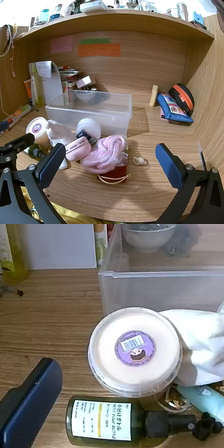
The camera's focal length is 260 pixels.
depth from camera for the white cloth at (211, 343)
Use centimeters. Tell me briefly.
Looks like 15.7 centimeters.
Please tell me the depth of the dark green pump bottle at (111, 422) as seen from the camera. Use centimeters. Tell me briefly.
17.1 centimeters, roughly.
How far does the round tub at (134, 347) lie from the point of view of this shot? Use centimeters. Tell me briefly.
It's roughly 18.4 centimeters from the lens.
